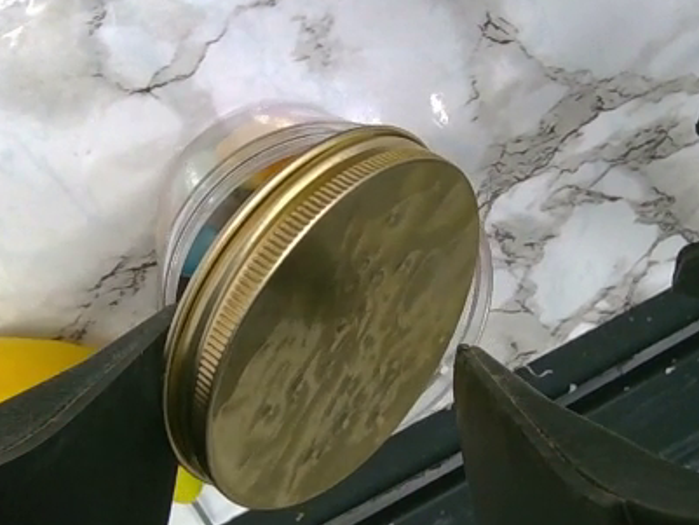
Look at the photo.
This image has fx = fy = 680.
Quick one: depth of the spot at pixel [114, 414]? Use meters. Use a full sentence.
Seen from the camera, the spot at pixel [114, 414] lies at a depth of 0.11 metres.

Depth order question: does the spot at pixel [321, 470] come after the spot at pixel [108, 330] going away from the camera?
Nope

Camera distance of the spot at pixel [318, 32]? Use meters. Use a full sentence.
From the lens, the spot at pixel [318, 32] is about 0.21 metres away.

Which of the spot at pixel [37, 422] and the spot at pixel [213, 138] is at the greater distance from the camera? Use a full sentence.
Comparing the spot at pixel [37, 422] with the spot at pixel [213, 138], the object at greater depth is the spot at pixel [213, 138].

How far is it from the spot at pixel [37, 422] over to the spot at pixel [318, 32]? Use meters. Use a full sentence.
Measured point to point, the spot at pixel [37, 422] and the spot at pixel [318, 32] are 0.15 metres apart.

